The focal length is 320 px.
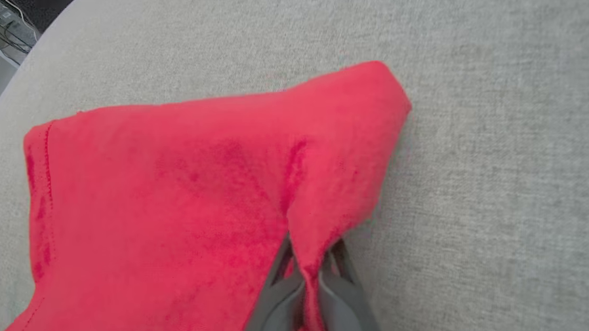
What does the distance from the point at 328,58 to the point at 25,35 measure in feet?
5.67

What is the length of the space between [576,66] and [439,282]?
0.304 feet

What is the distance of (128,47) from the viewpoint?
12.09 inches

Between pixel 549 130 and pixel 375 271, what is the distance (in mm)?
77

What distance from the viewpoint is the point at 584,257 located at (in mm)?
88

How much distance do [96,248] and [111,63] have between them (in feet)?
0.69

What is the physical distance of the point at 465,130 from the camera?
12.2cm

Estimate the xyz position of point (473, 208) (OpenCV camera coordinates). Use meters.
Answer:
(0.062, 0.015, 0.108)

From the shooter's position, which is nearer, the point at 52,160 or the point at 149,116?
the point at 149,116

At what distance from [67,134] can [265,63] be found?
0.12 meters

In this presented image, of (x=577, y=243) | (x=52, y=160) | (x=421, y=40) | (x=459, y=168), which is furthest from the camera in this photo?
(x=52, y=160)

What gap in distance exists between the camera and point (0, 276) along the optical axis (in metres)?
0.25

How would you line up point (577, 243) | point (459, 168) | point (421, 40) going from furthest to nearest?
1. point (421, 40)
2. point (459, 168)
3. point (577, 243)

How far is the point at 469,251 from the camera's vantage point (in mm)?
103

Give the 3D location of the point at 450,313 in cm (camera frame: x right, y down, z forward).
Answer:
(5.1, 4.8, 9.8)

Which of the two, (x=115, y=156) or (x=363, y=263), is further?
(x=115, y=156)

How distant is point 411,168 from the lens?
0.12 m

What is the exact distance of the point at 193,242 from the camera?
0.13 m

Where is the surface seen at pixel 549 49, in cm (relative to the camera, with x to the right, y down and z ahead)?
(9.6, -4.4, 12.2)

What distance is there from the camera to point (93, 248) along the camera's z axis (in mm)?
161

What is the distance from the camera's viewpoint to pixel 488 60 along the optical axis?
0.430 feet

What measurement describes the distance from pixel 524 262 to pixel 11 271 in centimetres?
32.8

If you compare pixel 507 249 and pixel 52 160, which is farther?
pixel 52 160
